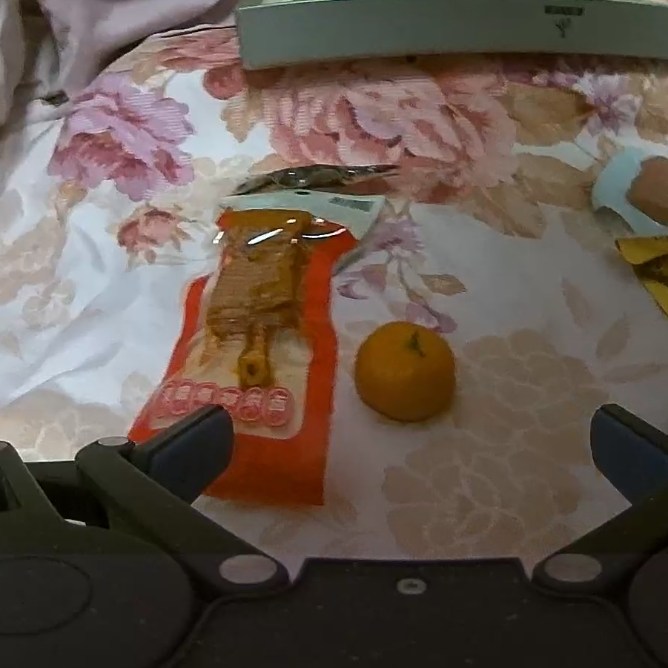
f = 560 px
Scanning the picture left to right like English text, which would you reach first, the red snack pack or the small orange at (x=404, y=371)? -> the red snack pack
With pixel x increasing to the right, is the grey box at (x=503, y=25)'s x-coordinate minus the image centre's x positive or negative? -> positive
If the grey box at (x=503, y=25) had to be moved to sit on the centre marker, should it go right or left? -> left
If tape were laid horizontally from the left edge of the picture, which would it reach only using more tape, the red snack pack or the small orange at (x=404, y=371)? -> the small orange
